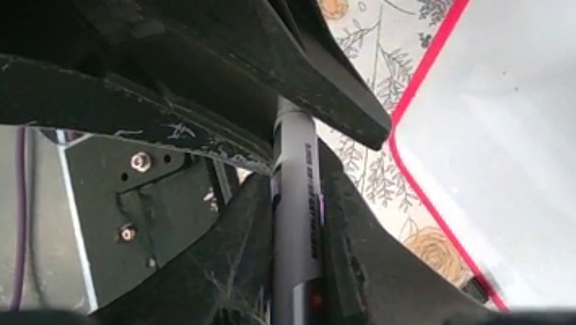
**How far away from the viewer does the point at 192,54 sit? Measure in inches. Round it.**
About 6 inches.

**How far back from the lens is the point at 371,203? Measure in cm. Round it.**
About 44 centimetres.

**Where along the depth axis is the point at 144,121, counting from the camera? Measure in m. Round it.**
About 0.15 metres.

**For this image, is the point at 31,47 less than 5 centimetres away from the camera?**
No.

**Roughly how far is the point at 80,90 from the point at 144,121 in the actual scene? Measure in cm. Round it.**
About 2 centimetres.

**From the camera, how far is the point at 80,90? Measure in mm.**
About 132 millimetres.

